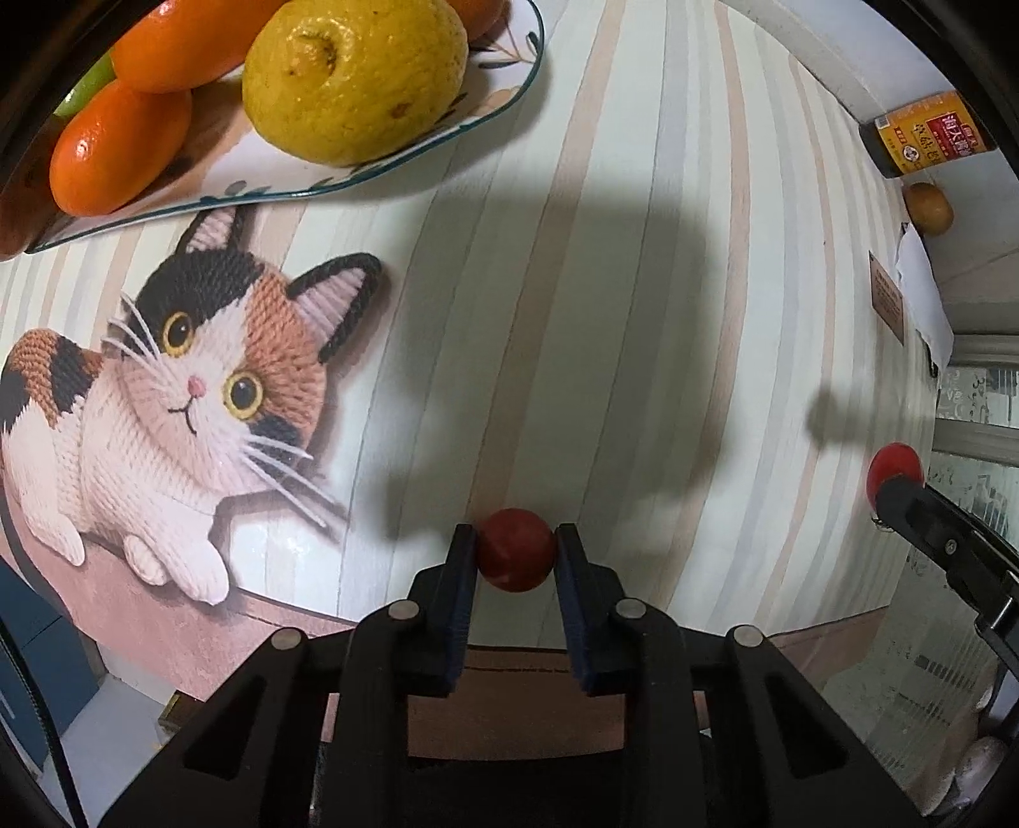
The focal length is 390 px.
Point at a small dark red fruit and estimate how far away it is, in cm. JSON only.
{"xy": [514, 539], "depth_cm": 11.2}
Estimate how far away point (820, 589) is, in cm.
18.6
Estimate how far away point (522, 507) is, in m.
0.133
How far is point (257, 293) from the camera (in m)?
0.105
